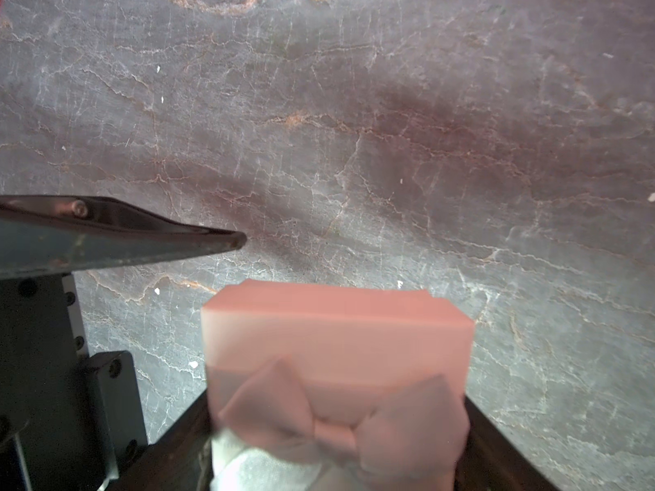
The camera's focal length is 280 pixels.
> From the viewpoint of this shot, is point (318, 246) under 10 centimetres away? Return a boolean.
false
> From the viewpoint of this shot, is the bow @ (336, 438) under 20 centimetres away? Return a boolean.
true
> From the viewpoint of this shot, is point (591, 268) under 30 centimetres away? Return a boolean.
true
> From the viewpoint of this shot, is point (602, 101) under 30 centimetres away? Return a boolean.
true
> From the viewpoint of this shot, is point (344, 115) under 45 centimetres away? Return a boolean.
true
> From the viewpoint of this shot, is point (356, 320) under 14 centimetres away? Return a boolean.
true
